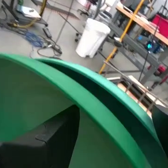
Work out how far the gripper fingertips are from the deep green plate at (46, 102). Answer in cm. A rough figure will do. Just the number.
7
